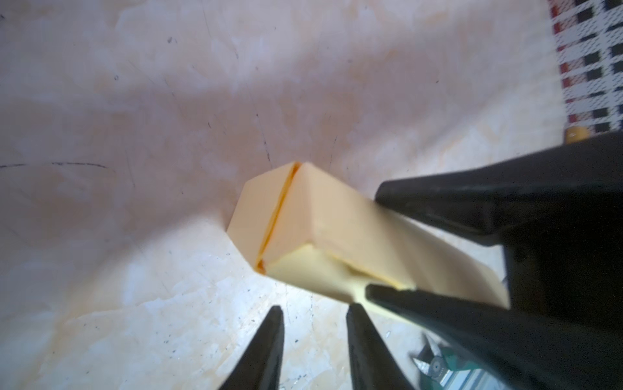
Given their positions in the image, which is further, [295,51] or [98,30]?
[295,51]

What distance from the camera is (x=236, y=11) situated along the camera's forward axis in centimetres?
16.8

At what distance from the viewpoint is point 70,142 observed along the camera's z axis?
128 mm

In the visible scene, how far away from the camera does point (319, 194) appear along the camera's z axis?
0.242 ft

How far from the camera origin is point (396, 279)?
2.74 inches

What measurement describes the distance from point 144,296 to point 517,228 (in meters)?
0.214

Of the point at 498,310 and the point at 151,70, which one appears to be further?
the point at 151,70

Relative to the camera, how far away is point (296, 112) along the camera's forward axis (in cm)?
19.0

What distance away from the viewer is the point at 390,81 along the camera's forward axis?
9.35 inches

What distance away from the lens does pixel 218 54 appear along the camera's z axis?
0.163 m

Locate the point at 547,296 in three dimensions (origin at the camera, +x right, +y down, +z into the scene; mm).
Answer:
(97, 41, 92)

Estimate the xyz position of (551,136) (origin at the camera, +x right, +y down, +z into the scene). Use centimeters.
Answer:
(45.6, -10.1, 42.4)

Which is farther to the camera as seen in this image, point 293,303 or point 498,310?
point 293,303

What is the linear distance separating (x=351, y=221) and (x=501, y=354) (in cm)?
5.3

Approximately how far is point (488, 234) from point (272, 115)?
16.1 centimetres

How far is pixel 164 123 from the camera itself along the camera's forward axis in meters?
0.149

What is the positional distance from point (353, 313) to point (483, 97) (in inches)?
14.44

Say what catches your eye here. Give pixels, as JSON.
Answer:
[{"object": "box", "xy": [269, 216]}]
